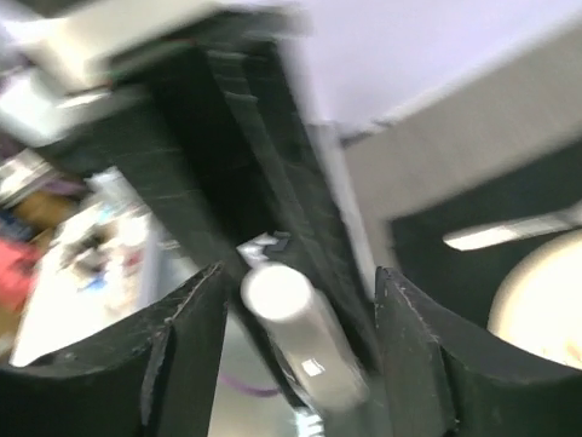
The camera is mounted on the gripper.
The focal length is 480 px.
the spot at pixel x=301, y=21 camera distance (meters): 0.639
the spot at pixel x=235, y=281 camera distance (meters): 0.162
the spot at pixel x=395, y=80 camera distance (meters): 0.720
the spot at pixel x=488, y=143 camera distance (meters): 0.571
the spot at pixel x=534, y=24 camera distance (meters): 0.637
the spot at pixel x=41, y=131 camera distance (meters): 0.425
